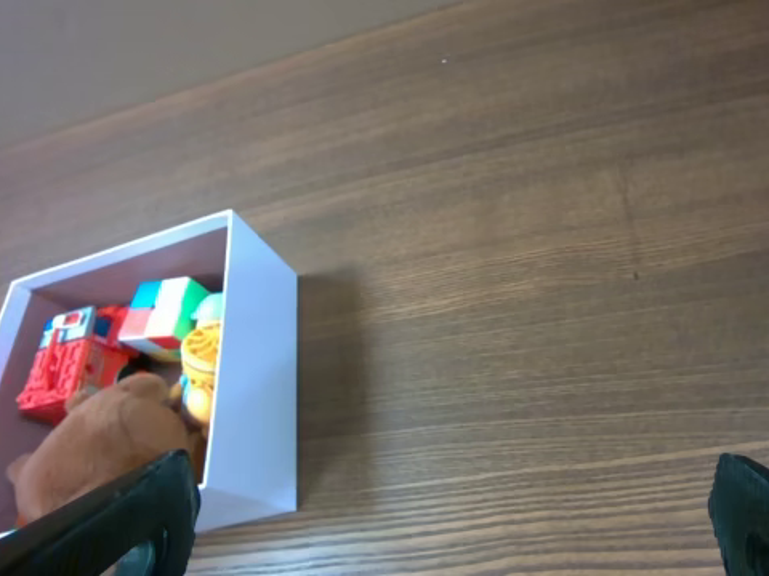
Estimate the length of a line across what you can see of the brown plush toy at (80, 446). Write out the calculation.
Actual span ≈ 10.6 cm
Endpoints: (8, 477), (169, 409)
Span in the image = √((169 - 8)² + (477 - 409)²) = 175 px
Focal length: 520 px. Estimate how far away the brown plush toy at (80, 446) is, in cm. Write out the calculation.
Distance from the camera = focal length · actual span / span in the image = 520 · 10.6 / 175 = 31.5 cm
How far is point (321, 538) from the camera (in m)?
0.33
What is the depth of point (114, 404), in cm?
31.8
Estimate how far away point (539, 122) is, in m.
0.46
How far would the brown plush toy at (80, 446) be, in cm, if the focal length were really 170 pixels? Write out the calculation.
Distance from the camera = focal length · actual span / span in the image = 170 · 10.6 / 175 = 10.3 cm
